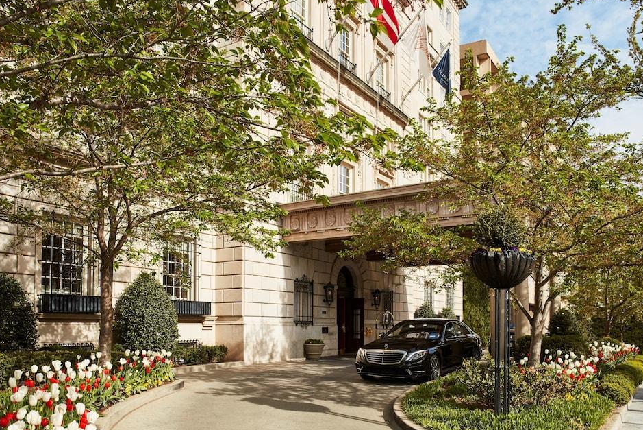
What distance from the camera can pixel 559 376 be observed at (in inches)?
436

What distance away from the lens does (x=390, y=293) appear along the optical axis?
3009 cm

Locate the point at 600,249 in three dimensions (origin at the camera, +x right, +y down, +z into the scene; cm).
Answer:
(502, 62, 1081)

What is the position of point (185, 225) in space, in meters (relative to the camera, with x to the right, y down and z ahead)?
(-2.93, 0.24, 12.80)

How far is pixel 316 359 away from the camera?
23223mm

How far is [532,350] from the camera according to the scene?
12.4 m

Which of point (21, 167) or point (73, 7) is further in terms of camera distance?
point (21, 167)

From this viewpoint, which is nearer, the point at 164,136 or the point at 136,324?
the point at 164,136

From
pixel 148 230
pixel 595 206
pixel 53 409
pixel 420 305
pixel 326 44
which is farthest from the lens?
pixel 420 305

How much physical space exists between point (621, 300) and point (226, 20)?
832 inches

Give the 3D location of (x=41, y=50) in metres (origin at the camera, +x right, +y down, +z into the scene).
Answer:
(-3.14, -1.84, 6.64)

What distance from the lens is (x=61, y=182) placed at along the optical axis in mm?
12270

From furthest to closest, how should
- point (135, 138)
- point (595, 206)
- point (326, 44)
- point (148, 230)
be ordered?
point (326, 44), point (148, 230), point (135, 138), point (595, 206)

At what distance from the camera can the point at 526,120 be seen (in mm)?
11844

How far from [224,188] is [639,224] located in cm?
777

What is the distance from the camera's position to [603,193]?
10.3 meters

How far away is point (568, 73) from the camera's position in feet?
38.7

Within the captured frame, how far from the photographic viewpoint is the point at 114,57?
633 centimetres

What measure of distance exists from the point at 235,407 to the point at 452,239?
5.28 metres

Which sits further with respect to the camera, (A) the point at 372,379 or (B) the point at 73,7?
(A) the point at 372,379

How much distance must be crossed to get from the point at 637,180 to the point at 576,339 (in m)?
8.38

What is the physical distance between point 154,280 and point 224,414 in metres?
7.13

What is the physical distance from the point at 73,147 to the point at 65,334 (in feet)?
17.9
